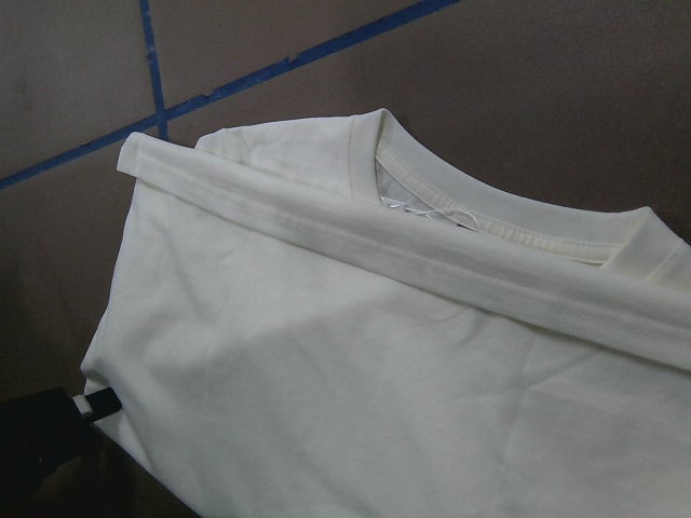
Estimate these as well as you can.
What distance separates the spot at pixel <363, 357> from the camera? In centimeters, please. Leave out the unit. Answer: 32.7
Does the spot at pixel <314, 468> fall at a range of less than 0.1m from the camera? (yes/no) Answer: No.
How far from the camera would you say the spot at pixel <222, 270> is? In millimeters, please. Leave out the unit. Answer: 381
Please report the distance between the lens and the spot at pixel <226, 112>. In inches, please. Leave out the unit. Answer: 15.1
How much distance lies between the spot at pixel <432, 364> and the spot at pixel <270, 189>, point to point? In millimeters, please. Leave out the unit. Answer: 167
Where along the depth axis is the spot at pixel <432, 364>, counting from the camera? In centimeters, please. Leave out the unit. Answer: 30.5
